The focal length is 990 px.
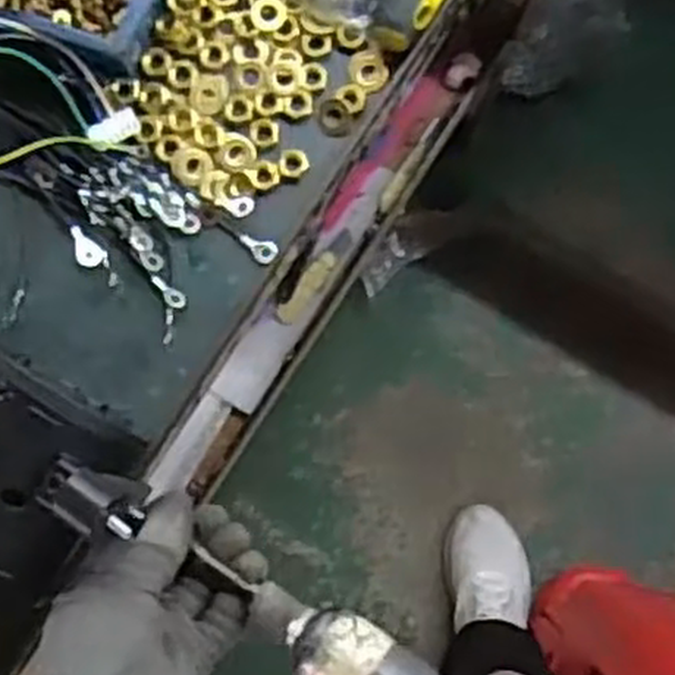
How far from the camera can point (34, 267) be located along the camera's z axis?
56.9cm

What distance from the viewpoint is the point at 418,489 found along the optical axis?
1258mm

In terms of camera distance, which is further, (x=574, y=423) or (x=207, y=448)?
(x=574, y=423)

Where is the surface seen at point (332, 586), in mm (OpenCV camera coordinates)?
(-8, 318, 1262)

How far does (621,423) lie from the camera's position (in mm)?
1255

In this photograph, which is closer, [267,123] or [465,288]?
[267,123]

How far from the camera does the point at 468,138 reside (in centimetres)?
126.4

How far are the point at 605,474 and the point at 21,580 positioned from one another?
3.049ft

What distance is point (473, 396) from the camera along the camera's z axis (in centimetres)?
127.3

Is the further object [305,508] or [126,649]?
[305,508]

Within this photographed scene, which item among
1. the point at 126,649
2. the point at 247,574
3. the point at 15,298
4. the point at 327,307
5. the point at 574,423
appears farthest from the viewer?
the point at 574,423

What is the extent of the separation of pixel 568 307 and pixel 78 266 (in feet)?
3.041

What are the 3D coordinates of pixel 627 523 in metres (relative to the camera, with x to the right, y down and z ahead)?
(0.359, 0.232, 1.248)

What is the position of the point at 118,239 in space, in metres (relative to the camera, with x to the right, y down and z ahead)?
(-0.125, -0.055, 0.559)

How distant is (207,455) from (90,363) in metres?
0.415

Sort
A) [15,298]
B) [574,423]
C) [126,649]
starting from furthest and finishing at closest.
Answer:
[574,423] → [15,298] → [126,649]

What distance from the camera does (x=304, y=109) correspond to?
570 millimetres

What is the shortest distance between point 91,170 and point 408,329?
0.758 m

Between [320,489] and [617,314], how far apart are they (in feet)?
1.571

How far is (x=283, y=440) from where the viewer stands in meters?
1.294

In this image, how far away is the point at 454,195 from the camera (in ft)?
4.199

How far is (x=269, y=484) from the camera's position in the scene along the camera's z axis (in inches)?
50.97

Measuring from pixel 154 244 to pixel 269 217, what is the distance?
0.219ft
